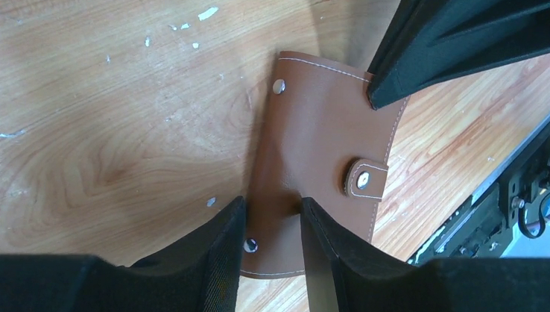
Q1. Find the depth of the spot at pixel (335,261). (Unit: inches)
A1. ~3.0 inches

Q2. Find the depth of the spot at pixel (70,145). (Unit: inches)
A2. ~4.3 inches

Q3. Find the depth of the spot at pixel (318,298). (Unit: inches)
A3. ~3.8 inches

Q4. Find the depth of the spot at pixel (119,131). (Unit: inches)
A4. ~4.6 inches

